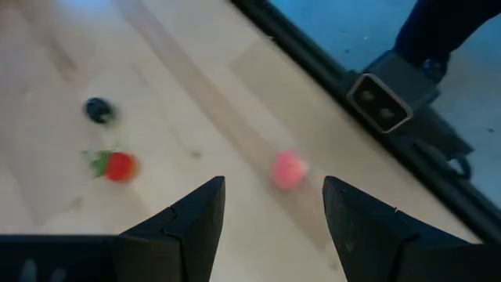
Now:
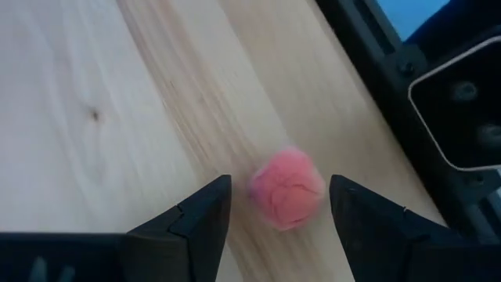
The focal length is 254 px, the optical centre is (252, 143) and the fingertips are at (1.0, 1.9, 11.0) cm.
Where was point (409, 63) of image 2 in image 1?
[350, 82]
